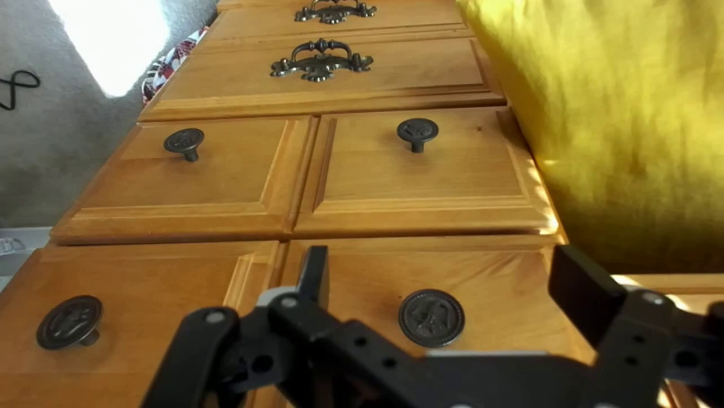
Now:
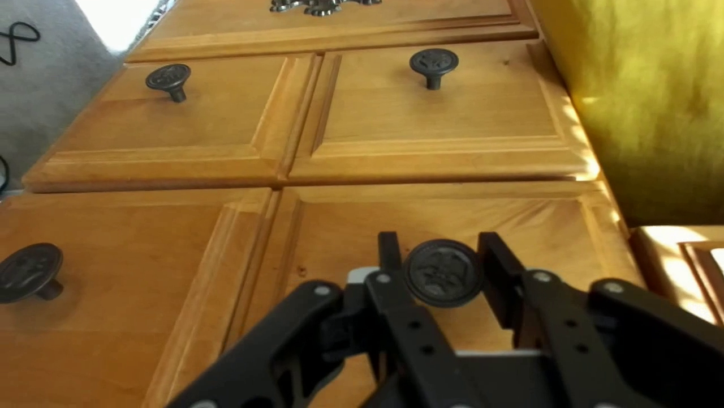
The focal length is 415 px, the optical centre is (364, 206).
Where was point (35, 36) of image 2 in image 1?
[35, 83]
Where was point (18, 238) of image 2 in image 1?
[52, 289]
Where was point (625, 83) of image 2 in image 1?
[577, 150]
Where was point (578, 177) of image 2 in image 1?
[541, 230]
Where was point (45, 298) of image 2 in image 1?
[84, 344]
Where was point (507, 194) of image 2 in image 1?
[482, 246]
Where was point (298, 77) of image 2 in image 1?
[299, 139]
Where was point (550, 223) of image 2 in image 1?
[517, 272]
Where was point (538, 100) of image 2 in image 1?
[506, 163]
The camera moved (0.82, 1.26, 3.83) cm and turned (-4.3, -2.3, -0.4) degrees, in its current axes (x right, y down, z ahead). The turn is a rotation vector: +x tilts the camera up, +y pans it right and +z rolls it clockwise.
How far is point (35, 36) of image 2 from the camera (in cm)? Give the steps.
Match in image 1: (35, 83)
Lens distortion: small
Corrected for the turn = (35, 83) rotated by (4.3, 2.3, 0.4) degrees = (54, 50)
Disparity in x = 54 - 35 = 19 px
Pixels from centre = 54 - 364 = -310 px
Depth = (focal length * move right - pixels from centre * move ahead) / disparity = (415 * 0.82 - (-310) * 3.83) / 19 = (340.3 - (-1187.3)) / 19 = 1527.6 / 19 = 80.4 cm
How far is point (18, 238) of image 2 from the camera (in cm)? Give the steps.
Match in image 1: (52, 289)
Lens distortion: small
Corrected for the turn = (52, 289) rotated by (4.3, 2.3, 0.4) degrees = (80, 253)
Disparity in x = 80 - 18 = 62 px
Pixels from centre = 80 - 364 = -284 px
Depth = (focal length * move right - pixels from centre * move ahead) / disparity = (415 * 0.82 - (-284) * 3.83) / 62 = (340.3 - (-1087.72)) / 62 = 1428.02 / 62 = 23.0 cm
